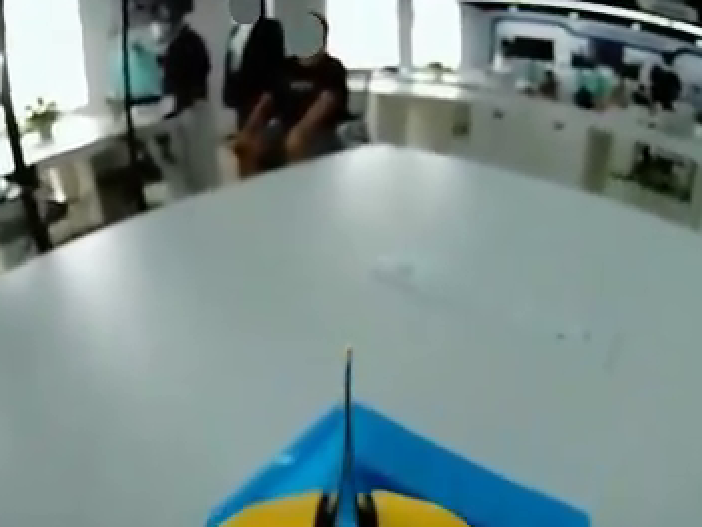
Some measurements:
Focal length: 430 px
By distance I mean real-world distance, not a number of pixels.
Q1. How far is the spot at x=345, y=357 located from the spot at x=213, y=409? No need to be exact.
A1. Approximately 5 in.

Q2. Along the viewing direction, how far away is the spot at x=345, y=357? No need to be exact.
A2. Approximately 15 in.

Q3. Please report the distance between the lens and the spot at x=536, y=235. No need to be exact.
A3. Approximately 24 in.

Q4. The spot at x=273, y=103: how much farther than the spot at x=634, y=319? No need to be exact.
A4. Approximately 69 in.

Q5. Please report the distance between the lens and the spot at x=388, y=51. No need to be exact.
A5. Approximately 191 in.

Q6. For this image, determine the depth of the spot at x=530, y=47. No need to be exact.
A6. Approximately 163 in.

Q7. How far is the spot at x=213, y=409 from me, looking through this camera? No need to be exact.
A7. Approximately 12 in.

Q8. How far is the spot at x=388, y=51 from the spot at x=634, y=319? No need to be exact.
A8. Approximately 206 in.

